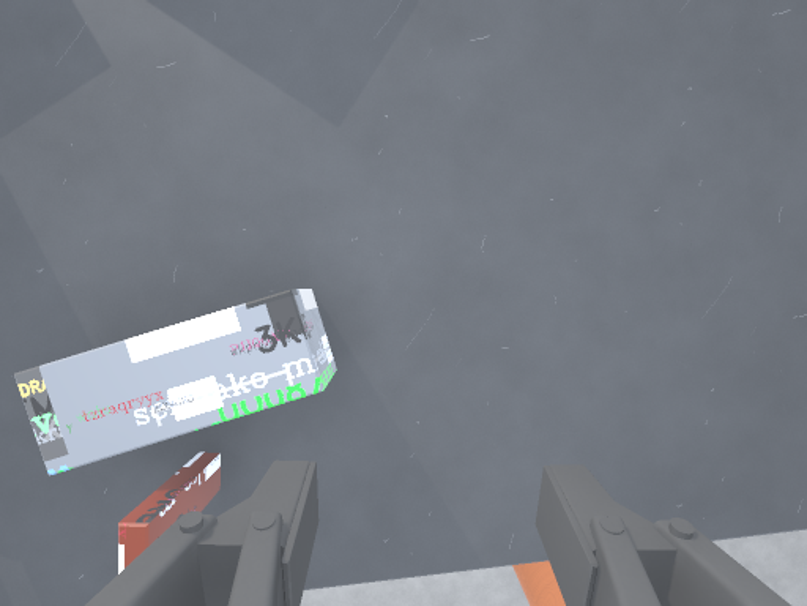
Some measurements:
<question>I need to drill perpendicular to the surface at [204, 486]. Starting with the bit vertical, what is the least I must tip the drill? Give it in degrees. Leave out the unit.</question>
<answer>90</answer>
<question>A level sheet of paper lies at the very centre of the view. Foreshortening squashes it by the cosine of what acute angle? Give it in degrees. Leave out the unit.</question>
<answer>3</answer>
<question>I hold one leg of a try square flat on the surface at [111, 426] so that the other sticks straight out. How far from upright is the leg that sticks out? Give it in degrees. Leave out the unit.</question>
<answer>0</answer>
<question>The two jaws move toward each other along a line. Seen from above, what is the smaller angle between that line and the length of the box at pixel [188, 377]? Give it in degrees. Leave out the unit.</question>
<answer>18</answer>
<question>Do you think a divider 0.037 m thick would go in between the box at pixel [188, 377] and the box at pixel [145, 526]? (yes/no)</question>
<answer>No.</answer>
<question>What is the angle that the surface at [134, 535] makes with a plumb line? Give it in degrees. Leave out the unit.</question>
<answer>90</answer>
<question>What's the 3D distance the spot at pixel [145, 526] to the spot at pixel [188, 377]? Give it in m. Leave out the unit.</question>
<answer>0.051</answer>
